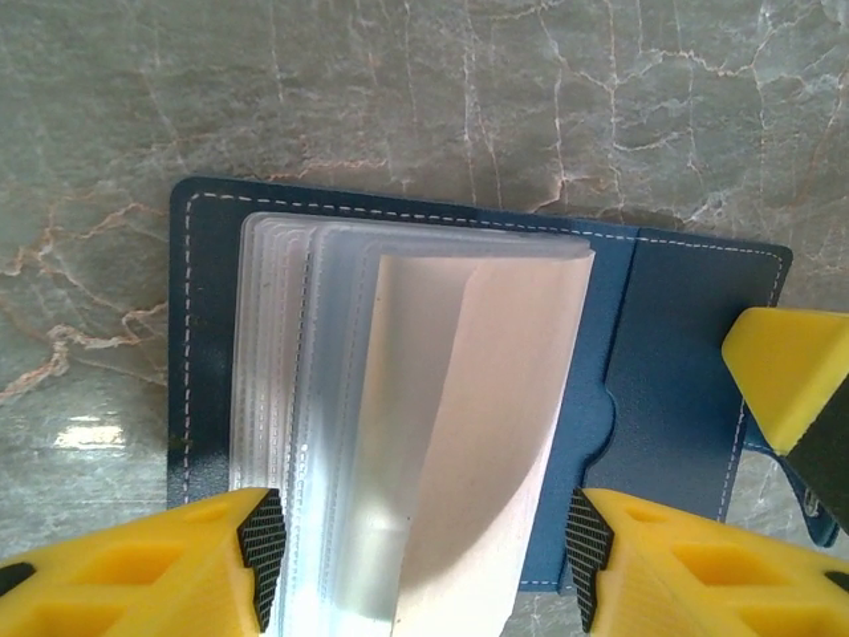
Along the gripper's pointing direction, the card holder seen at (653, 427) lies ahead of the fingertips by 52 mm.
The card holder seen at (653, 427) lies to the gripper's right.
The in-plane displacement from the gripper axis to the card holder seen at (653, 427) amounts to 65 mm right and 20 mm down.
